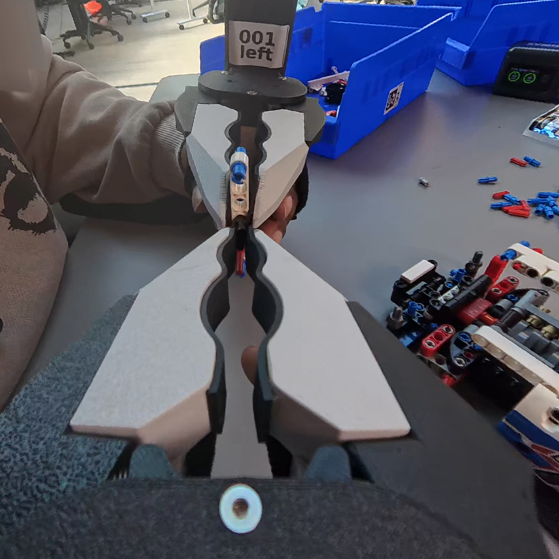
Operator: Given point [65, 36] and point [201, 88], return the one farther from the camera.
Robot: point [65, 36]
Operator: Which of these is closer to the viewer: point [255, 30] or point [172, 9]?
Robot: point [255, 30]
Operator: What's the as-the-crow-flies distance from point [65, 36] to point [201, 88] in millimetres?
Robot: 4697
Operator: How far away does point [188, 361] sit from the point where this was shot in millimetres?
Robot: 76
